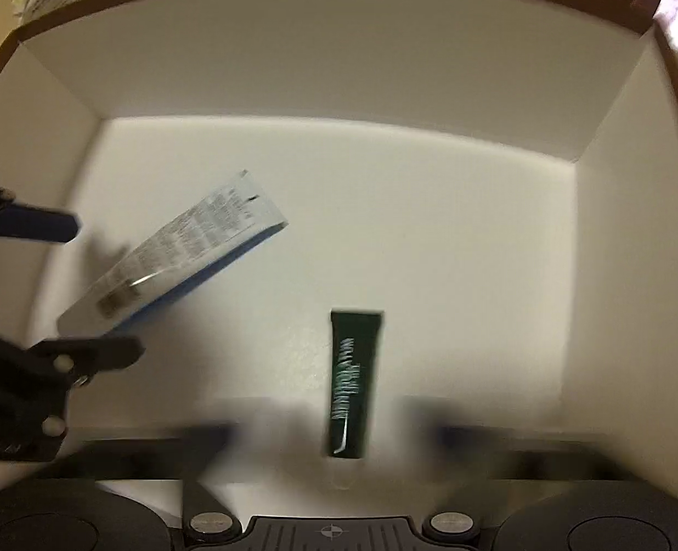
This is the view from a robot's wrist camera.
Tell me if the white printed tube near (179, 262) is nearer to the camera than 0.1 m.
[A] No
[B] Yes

A

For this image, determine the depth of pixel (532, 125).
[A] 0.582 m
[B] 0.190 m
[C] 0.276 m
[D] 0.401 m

B

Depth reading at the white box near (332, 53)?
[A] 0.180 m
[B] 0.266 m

A

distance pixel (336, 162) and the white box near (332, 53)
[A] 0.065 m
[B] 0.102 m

A

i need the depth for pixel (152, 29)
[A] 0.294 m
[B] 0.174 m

B

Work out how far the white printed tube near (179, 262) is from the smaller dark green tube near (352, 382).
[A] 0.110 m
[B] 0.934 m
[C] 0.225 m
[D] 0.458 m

A

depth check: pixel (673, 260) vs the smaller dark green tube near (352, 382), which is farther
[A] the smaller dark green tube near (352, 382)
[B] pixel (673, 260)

A

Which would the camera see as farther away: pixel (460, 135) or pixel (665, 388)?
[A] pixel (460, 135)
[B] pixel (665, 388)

A

